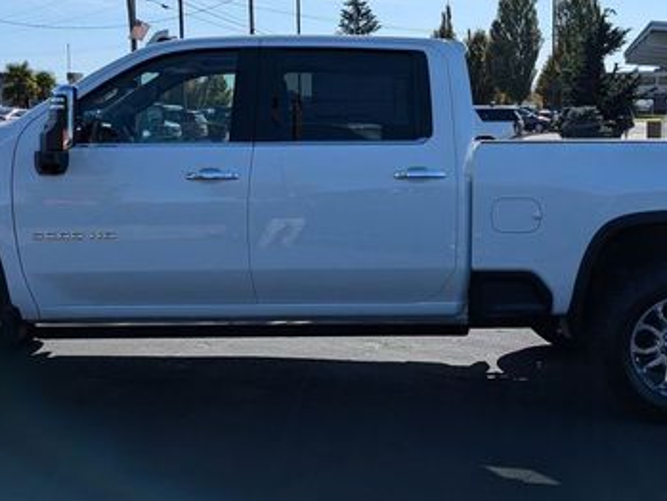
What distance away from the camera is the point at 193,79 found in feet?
19.1

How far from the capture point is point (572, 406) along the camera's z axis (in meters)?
6.28

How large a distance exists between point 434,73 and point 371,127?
470 millimetres

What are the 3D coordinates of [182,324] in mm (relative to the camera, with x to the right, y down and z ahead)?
(-827, 402, 5819)

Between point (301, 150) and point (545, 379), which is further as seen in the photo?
point (545, 379)

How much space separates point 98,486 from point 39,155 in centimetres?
175

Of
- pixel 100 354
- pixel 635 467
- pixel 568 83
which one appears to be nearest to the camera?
pixel 635 467

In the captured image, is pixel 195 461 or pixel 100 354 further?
pixel 100 354

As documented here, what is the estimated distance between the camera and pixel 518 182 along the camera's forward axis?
5.65 meters

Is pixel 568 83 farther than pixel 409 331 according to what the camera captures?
Yes

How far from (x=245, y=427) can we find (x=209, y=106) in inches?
69.4

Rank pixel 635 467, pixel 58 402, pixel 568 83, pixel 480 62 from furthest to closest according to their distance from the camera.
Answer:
pixel 480 62 > pixel 568 83 > pixel 58 402 > pixel 635 467

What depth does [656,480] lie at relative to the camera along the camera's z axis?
5035mm

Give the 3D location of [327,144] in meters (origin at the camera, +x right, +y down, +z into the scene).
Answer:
(-0.03, -0.57, 5.68)

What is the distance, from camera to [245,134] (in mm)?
5724

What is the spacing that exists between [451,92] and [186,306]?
6.13 ft

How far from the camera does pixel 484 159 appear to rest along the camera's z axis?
564cm

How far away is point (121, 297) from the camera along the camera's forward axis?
5.76 metres

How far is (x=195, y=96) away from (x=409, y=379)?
7.62ft

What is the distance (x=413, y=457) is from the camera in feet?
17.5

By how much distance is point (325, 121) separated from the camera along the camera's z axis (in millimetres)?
5783

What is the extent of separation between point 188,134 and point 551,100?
6503cm

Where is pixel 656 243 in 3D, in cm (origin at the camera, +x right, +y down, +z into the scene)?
(181, -4, 597)
